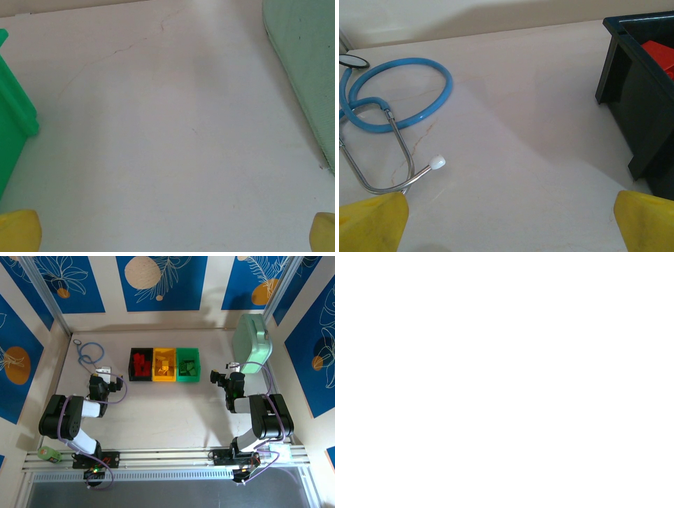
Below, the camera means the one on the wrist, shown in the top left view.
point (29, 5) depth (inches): 17
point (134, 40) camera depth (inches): 12
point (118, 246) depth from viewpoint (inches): 7
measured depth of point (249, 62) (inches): 11
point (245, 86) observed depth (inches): 10
